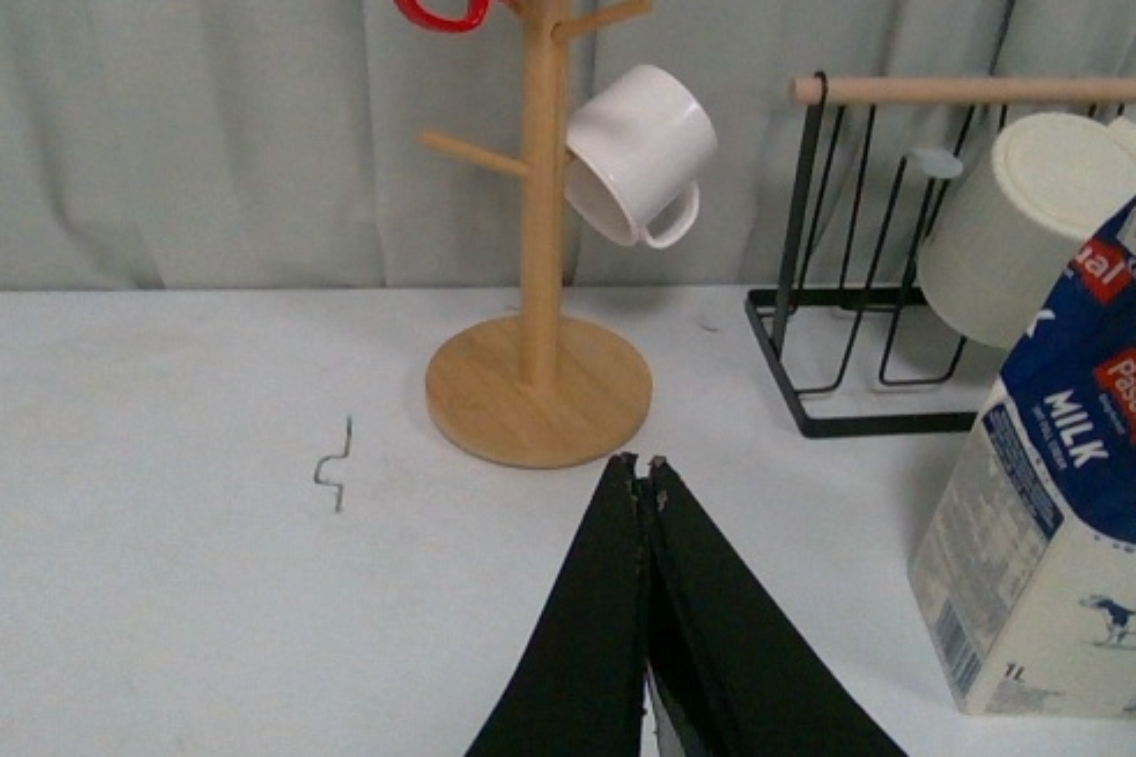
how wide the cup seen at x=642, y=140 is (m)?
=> 0.086
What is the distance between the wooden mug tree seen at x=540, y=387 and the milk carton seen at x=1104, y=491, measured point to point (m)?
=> 0.281
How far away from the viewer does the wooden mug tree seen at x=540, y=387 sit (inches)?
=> 20.0
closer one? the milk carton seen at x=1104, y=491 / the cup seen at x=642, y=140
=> milk carton
